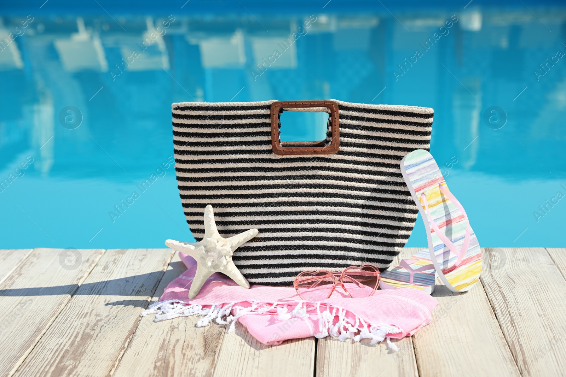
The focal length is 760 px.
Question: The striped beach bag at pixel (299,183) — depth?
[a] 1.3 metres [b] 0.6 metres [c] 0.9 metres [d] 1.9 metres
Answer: a

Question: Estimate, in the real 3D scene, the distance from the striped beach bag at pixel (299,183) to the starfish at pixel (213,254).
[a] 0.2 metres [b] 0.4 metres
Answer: a

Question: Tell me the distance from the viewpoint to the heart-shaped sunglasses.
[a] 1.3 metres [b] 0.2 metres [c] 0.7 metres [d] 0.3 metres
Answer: a

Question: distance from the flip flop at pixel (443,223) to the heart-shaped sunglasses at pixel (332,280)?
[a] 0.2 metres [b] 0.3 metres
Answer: a

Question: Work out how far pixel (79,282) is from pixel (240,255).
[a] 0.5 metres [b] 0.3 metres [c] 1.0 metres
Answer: b

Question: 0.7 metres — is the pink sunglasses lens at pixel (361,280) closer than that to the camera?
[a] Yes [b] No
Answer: b

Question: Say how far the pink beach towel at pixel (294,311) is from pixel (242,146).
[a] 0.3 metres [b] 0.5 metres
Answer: a

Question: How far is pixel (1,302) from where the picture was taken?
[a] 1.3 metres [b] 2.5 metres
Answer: a

